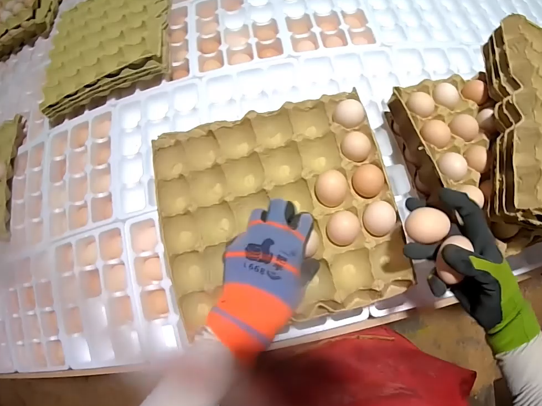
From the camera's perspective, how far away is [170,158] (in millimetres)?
466

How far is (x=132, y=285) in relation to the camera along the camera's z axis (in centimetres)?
52.4

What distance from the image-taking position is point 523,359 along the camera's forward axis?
25.4 cm

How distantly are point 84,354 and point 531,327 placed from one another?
677 mm

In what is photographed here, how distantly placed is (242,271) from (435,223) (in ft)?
0.673

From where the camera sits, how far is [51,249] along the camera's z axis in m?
0.560

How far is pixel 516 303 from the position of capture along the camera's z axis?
0.885ft

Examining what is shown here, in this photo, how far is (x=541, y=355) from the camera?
245mm

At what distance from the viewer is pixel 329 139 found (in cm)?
42.9

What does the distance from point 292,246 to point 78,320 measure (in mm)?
462

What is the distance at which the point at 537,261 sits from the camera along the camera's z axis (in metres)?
0.472

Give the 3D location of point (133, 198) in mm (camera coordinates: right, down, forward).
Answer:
(-246, -12, 569)

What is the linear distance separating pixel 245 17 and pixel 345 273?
566 mm

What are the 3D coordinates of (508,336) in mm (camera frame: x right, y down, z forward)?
(248, 138, 273)

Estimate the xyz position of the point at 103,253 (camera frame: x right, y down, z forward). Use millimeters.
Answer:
(-309, 83, 564)

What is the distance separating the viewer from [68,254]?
549 mm
